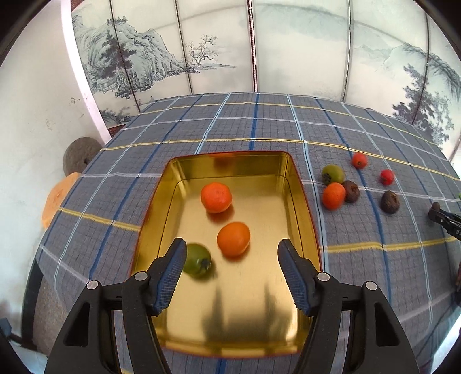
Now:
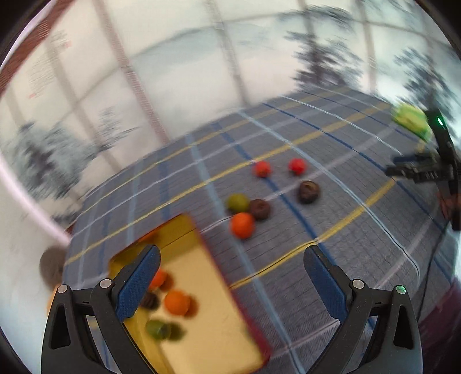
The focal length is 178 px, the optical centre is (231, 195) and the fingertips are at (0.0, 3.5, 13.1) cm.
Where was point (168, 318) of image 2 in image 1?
[210, 252]
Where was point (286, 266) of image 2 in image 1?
[356, 255]
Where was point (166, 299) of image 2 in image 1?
[223, 229]
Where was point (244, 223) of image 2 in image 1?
[341, 194]
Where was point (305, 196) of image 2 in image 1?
[388, 204]
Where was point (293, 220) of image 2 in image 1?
[372, 218]
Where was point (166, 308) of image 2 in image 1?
[217, 240]
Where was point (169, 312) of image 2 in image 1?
[217, 246]
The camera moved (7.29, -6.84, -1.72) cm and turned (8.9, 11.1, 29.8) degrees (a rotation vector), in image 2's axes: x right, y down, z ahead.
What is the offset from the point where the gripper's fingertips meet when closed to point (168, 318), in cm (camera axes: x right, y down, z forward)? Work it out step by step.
Same point in image 1: (210, 252)
Lens distortion: too large to triangulate
Depth ≈ 19.9 cm
Right of the camera ≈ -9.2 cm
Down from the camera ≈ 17.9 cm
From the fingertips = (right, down, depth) − fingertips = (-9.2, 17.9, 19.9) − (0.0, 3.5, 13.1) = (-9.2, 14.4, 6.8) cm
If I closed now, would that point be between the fingertips? no
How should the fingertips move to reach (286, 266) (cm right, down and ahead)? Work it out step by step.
Same point in image 1: (356, 255)
Lens distortion: too large to triangulate
Depth ≈ 20.9 cm
Right of the camera ≈ 7.2 cm
Down from the camera ≈ 9.3 cm
From the fingertips = (right, down, depth) − fingertips = (7.2, 9.3, 20.9) − (0.0, 3.5, 13.1) = (7.2, 5.8, 7.8) cm
If I closed now, would that point be between the fingertips? no
